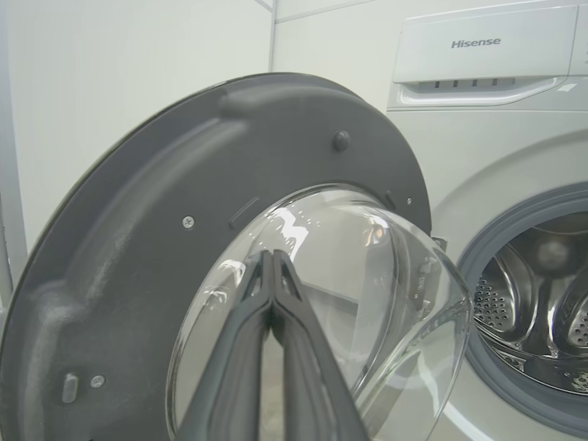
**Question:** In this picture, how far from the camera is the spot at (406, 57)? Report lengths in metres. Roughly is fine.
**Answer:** About 0.43 m.

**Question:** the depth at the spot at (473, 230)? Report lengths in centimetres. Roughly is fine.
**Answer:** About 42 cm.

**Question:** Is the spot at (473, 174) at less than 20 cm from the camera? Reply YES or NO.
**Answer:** NO.

